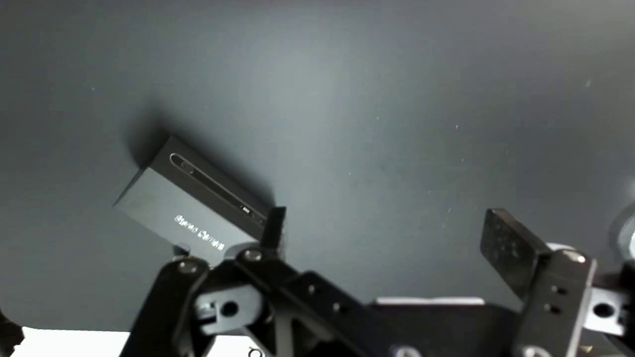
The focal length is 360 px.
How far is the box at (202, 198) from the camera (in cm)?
48.8
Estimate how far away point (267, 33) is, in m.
0.454
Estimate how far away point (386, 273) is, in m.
0.683
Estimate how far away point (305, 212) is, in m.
0.596
